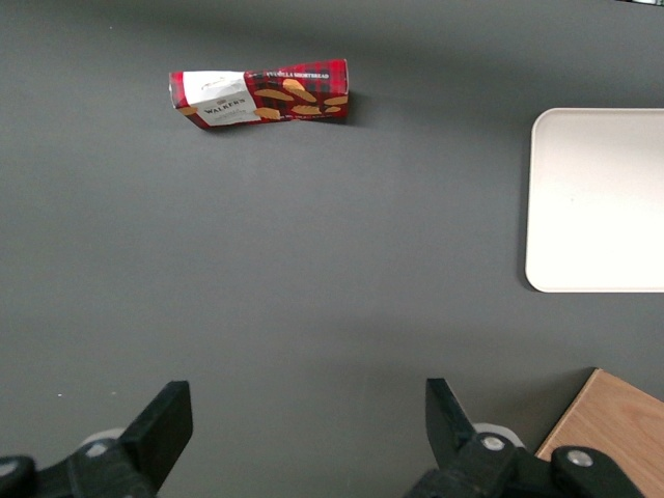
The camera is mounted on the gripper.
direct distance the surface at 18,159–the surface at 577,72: 81.6 cm.
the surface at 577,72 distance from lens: 57.1 cm.
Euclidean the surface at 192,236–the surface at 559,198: 54.2 cm.
